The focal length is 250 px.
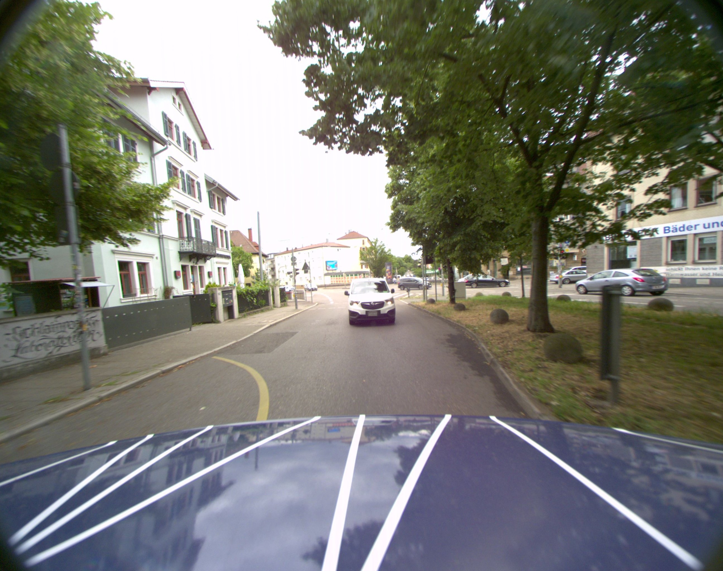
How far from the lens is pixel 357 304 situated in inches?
361

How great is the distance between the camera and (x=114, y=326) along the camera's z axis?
6.81 m

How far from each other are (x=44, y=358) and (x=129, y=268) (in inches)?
369

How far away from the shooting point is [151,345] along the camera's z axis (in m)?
8.09

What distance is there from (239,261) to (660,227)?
52.7 metres

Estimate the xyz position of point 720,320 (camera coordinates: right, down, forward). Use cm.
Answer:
(877, 78, 622)

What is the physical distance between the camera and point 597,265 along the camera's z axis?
2011 cm

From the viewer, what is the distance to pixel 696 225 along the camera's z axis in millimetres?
14786

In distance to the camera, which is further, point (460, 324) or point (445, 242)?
point (445, 242)

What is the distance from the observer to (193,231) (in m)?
18.3

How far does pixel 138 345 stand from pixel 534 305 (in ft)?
34.4

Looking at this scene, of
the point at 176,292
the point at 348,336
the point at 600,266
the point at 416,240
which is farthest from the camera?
the point at 600,266

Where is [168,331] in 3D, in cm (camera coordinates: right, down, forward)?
(-659, 144, 858)

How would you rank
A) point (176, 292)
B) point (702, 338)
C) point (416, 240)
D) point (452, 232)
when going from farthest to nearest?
point (176, 292) → point (416, 240) → point (452, 232) → point (702, 338)

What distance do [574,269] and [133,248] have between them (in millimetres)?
37812

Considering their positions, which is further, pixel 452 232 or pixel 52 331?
pixel 452 232

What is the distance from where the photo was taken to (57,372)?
5.37 m

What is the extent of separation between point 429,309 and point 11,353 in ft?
42.2

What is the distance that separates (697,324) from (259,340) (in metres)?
11.4

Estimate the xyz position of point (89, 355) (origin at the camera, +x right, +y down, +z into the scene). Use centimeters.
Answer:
(-647, 158, 600)

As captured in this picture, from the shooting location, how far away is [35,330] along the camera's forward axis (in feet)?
16.7

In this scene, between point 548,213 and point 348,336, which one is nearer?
point 548,213

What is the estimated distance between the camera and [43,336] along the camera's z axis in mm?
5208
